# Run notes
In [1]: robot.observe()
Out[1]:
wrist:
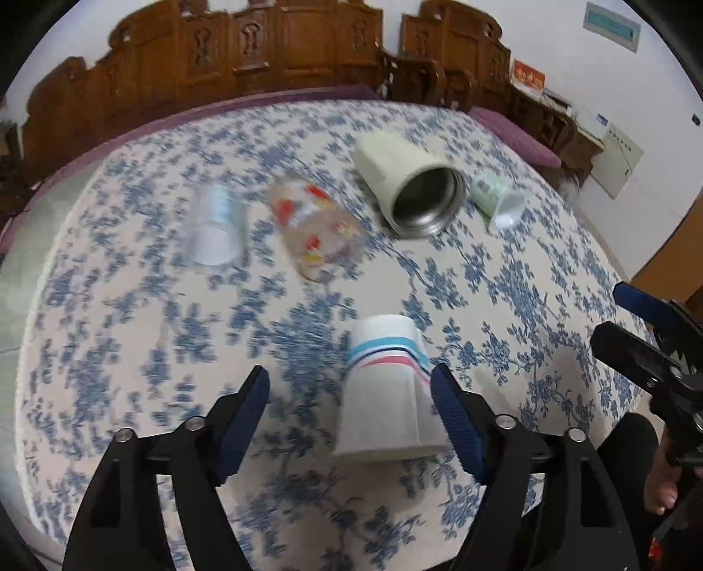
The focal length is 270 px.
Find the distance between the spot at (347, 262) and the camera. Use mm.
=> 257
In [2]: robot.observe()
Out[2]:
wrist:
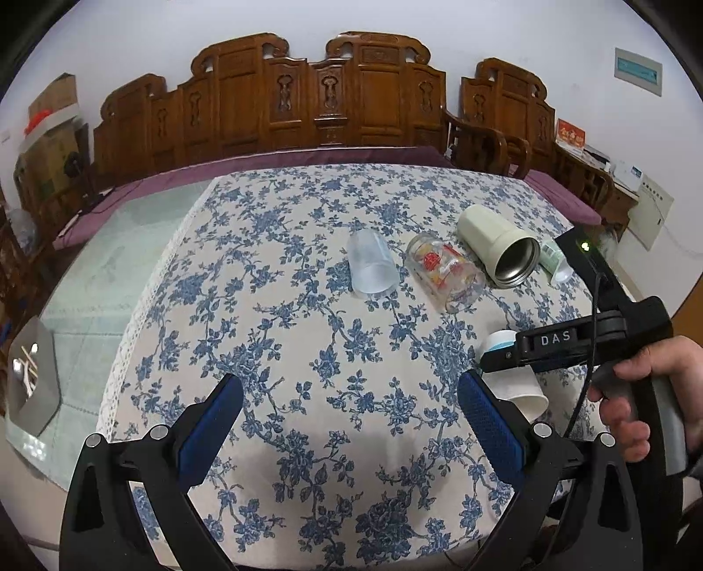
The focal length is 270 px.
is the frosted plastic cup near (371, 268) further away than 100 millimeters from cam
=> yes
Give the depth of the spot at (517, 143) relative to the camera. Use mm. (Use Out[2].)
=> 759
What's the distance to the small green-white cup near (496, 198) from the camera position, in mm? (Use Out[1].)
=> 284
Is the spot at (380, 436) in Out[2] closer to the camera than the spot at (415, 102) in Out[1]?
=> yes
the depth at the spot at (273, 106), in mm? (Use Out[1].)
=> 499
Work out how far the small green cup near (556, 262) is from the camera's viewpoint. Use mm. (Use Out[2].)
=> 359
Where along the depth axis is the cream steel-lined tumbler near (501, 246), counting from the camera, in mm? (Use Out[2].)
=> 319
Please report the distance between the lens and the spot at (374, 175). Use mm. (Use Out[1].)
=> 264
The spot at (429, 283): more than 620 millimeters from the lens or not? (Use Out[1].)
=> no
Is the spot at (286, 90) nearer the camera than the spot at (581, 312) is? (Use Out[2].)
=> no
